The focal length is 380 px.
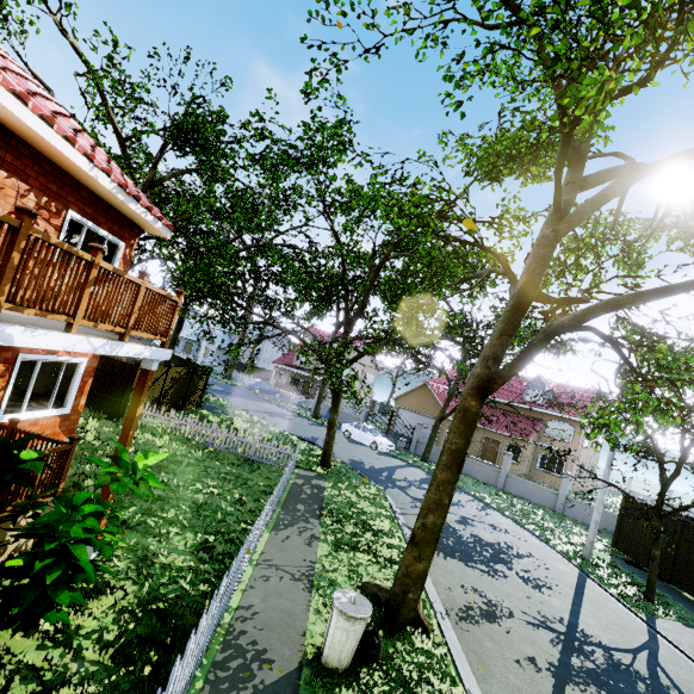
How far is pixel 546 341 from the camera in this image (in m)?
6.76

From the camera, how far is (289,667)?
548cm

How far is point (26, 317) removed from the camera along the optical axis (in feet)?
16.5

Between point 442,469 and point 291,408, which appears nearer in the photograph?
point 442,469

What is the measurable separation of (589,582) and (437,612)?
819 cm

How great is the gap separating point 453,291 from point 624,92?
10706 mm

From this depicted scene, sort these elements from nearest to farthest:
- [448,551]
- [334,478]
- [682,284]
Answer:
[682,284], [448,551], [334,478]

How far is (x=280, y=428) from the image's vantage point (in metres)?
24.7

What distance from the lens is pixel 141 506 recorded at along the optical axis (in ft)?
29.1

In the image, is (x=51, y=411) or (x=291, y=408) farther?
(x=291, y=408)

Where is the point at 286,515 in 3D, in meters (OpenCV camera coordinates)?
(-1.72, 4.89, 10.92)

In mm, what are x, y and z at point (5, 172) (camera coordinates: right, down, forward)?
(-5533, -2816, 6357)

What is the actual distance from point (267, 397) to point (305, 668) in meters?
35.9

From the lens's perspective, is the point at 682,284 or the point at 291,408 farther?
the point at 291,408

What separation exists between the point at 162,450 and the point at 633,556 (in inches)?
793

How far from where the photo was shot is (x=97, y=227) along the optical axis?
865cm

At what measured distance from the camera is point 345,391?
1467cm

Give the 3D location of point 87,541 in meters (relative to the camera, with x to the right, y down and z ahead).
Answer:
(-3.43, 2.59, 5.05)

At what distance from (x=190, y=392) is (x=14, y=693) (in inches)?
719

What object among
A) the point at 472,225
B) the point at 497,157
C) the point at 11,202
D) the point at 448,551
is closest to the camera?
the point at 472,225

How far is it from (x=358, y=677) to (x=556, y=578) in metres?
9.69

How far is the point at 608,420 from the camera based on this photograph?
897 centimetres

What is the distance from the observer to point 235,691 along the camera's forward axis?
4.86 meters
